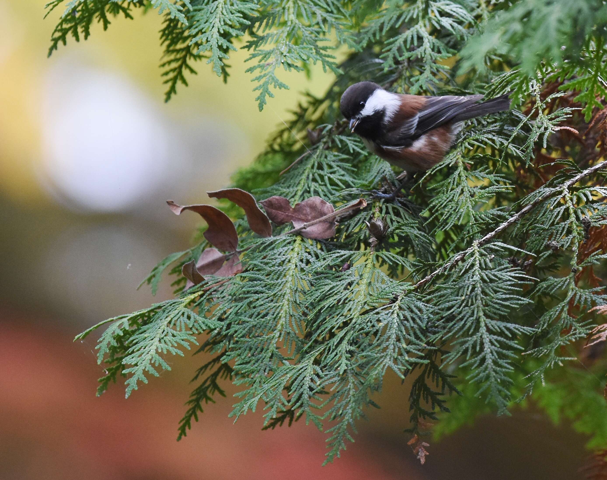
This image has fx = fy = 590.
<question>Quick question, how long is the chestnut-backed chickadee in mm?</question>
<answer>It measures roughly 104 mm.</answer>
<question>Please check if the chestnut-backed chickadee's width goes beyond 67 mm. Yes or no?</question>
<answer>no</answer>
<question>What's the camera depth reading for the chestnut-backed chickadee in mm?</question>
<answer>About 392 mm from the camera.</answer>
